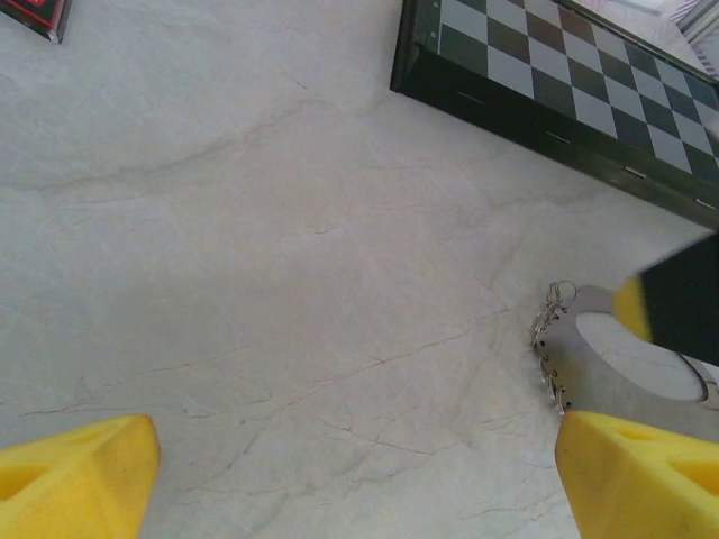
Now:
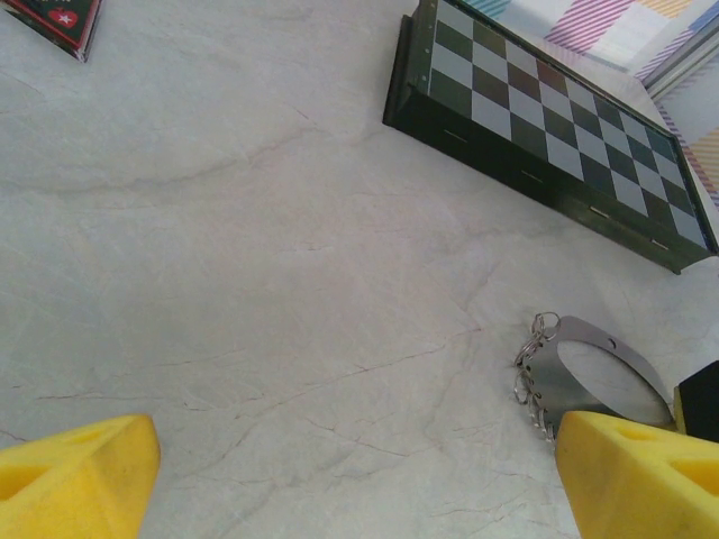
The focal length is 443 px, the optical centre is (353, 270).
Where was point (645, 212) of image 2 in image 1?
[688, 169]
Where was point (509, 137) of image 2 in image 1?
[531, 95]
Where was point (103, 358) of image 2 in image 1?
[94, 366]
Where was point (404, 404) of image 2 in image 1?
[427, 397]
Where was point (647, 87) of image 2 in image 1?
[683, 30]
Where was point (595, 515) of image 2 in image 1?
on the gripper
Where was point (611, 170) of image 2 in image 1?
[648, 124]
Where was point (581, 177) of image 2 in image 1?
[614, 135]
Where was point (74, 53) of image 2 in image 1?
[47, 34]
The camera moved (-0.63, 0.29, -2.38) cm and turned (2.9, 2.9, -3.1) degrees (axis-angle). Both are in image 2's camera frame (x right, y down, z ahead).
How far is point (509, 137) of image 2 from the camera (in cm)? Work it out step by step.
Match in image 1: (531, 95)
Lens distortion: small
Without the rotation = (531, 95) rotated by (-2.9, -2.9, 3.1) degrees = (511, 132)
Parallax in y = 132 - 137 = -5 px, too small to triangulate
Estimated depth ~ 35.9 cm
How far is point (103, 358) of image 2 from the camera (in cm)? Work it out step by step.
Match in image 1: (94, 366)
Lens distortion: small
Without the rotation = (94, 366) rotated by (-2.9, -2.9, 3.1) degrees = (54, 378)
Parallax in x = 54 - 103 = -49 px
Pixels from centre = 54 - 353 = -299 px
Depth = (focal length * move right - pixels from centre * move ahead) / parallax = (443 * (-0.63) - (-299) * (-2.38)) / (-49) = (-279.09 - 711.62) / (-49) = -990.71 / (-49) = 20.2 cm
